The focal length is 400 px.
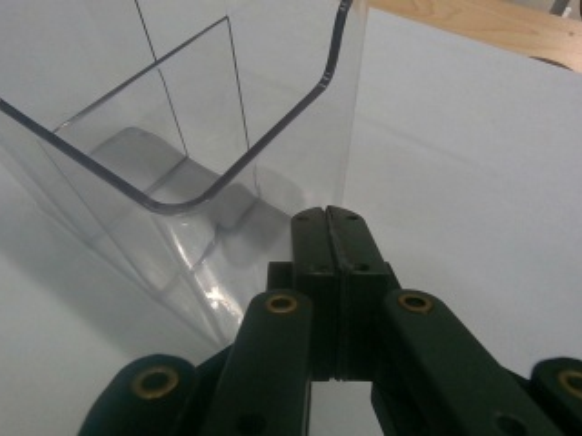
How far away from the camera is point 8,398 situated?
0.128 m

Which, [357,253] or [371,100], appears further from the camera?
[371,100]

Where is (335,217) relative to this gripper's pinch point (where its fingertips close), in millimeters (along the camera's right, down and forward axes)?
(3, -7, -10)

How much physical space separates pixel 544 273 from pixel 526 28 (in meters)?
0.217

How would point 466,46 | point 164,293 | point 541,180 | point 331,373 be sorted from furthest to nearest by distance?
point 466,46 → point 541,180 → point 164,293 → point 331,373

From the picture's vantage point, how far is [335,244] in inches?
3.46

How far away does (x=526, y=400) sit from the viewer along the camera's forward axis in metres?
0.050

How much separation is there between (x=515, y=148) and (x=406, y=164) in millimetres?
53

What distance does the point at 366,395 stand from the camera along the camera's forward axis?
0.126 meters

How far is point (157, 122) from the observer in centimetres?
20.6

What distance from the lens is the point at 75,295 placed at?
0.491 feet

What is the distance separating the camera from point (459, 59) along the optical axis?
0.229 m

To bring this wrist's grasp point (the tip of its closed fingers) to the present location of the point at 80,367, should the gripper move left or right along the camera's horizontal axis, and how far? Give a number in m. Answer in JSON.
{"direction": "left", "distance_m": 0.080}

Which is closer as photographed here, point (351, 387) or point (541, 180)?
point (351, 387)

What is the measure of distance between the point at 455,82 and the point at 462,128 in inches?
1.47

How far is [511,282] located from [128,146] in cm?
18.3

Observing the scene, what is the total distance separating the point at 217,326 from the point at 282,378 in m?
0.074

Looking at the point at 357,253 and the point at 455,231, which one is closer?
the point at 357,253

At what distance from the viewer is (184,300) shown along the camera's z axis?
0.462ft

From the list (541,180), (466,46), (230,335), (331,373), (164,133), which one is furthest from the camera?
(466,46)

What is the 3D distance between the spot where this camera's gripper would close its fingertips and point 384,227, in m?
0.059

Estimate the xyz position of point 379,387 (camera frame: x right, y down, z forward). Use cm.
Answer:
(1.7, 3.3, 7.6)

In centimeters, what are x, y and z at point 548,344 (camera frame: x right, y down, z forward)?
(8.7, 4.3, 13.3)

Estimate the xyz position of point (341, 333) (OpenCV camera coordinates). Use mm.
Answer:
(10, 23, 78)

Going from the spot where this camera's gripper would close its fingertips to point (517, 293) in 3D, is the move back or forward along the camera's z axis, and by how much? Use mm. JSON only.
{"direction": "forward", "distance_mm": 32}

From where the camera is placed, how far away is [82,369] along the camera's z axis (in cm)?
13.3

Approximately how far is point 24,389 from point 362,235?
4.88 inches
